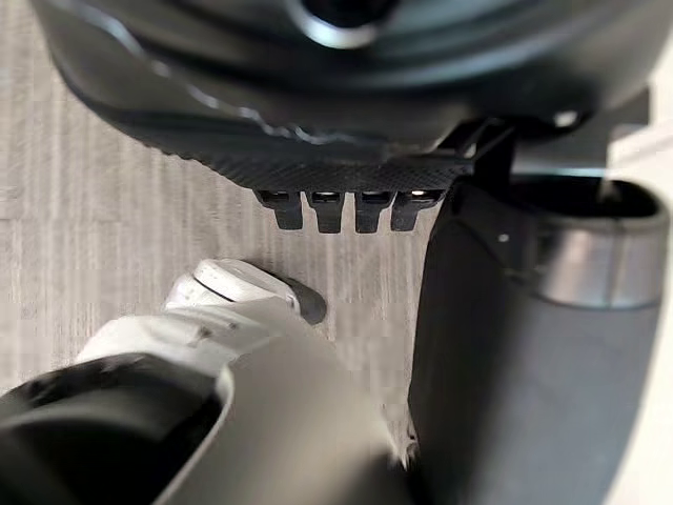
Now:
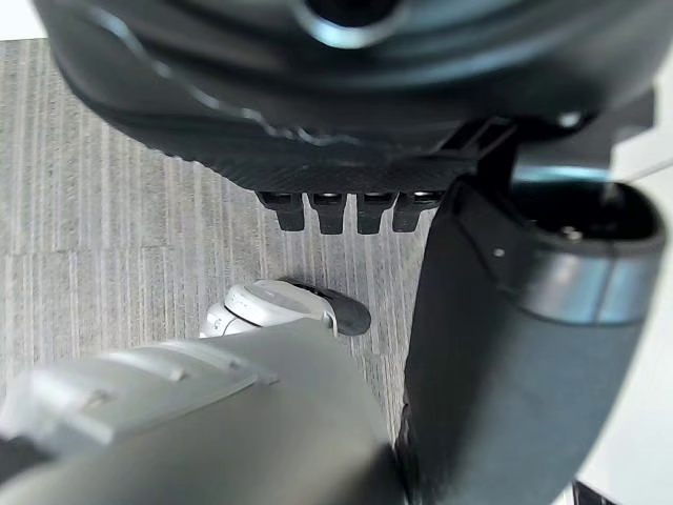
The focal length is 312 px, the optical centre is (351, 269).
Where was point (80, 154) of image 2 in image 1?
[29, 119]
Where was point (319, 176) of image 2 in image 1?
on the gripper
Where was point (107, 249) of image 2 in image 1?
[55, 220]
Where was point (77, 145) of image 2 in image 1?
[26, 110]
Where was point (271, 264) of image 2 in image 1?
[231, 247]
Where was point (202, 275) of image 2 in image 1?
[158, 253]
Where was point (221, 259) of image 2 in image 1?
[179, 238]
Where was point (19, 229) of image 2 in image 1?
out of view
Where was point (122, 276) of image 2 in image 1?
[70, 249]
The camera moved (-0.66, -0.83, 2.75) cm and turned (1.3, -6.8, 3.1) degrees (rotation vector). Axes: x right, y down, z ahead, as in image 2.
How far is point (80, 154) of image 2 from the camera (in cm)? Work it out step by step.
In image 1: (29, 119)
Lens distortion: too large to triangulate
Estimated depth ≈ 54.0 cm
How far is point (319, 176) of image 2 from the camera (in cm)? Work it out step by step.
In image 1: it moves with the camera, so can't triangulate
Estimated depth ≈ 7.7 cm
